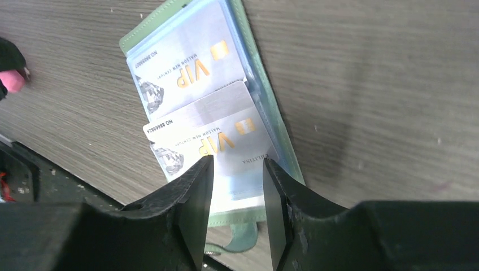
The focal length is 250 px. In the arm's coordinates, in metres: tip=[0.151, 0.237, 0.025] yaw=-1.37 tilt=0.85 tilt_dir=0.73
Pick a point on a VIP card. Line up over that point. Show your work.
VIP card: at (187, 63)
Spot straight below the gripper: (241, 161)
Offset right in the image ≈ -0.038 m
Offset up in the image ≈ 0.061 m
Image right, in the arm's axes = (cos(yaw), sin(yaw)) = (cos(-1.37), sin(-1.37)) = (0.199, -0.980)
Image up, in the arm's axes = (-sin(yaw), cos(yaw)) = (0.980, 0.199)
Move = offset right · image right + offset up · image up = -0.038 · (0.199, -0.980) + 0.061 · (0.980, 0.199) = (0.052, 0.049) m
Target = tip + move = (0.151, 0.237) + (0.052, 0.049) = (0.203, 0.286) m
Distance to move = √(0.052² + 0.049²) = 0.071 m
Lined up before the move (within 0.02 m)? 0.071 ≥ 0.02, so no
